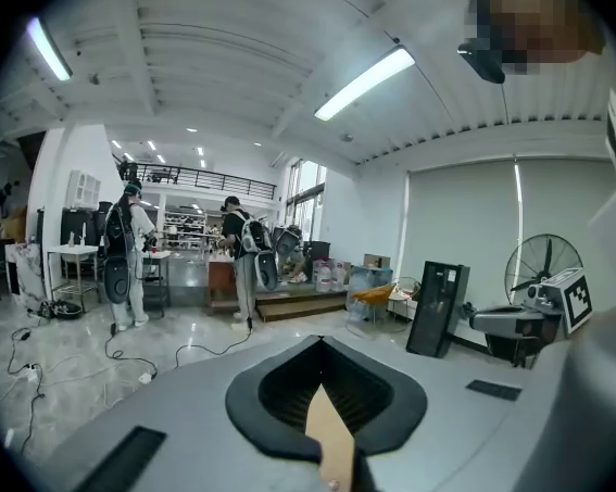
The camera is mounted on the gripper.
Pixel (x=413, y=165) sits 87.2 in from the camera.
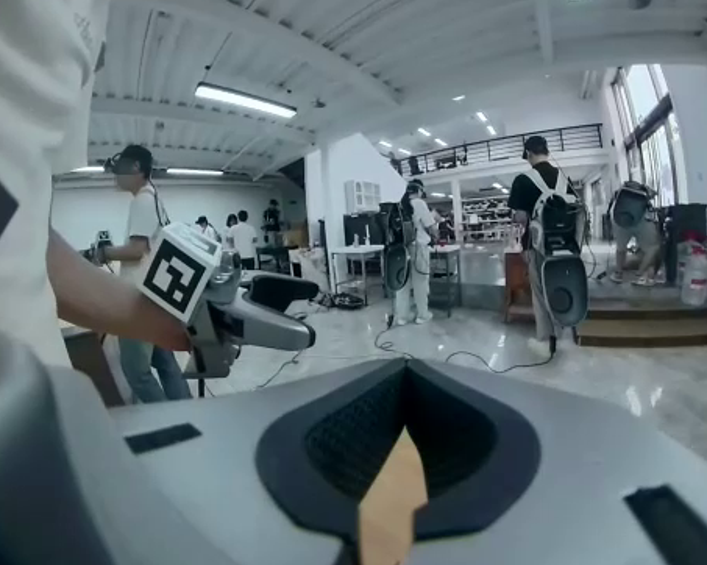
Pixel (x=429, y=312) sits 100.5 in from the camera.
